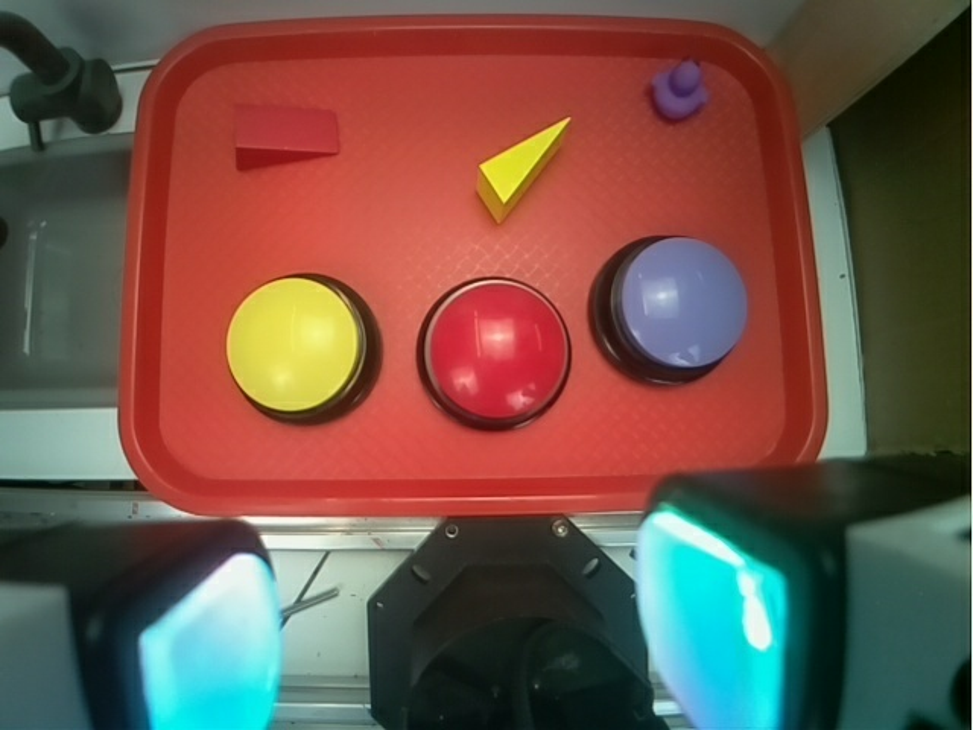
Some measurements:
[request] Which side of the purple duck, left or right in the image, would need padding to protect it from a sideways knock against the red wedge?
[reply] left
[request] If a scanner swept across the photo starting from its left edge, which would it reach first, the red wedge or the yellow block located at (520, 169)?
[reply] the red wedge
[request] To push the yellow button located at (297, 342) away from the purple duck, which side of the yellow button located at (297, 342) does my hand go on, right or left, from the camera's view?
[reply] right
[request] Wedging a spacer between the yellow button located at (297, 342) and the lavender button located at (678, 306), should it be placed just left or right of the lavender button located at (678, 306) in the image?
[reply] left
[request] Hauling the lavender button located at (678, 306) over to the yellow block located at (520, 169), which side of the lavender button located at (678, 306) is the leading side, right or left?
[reply] left
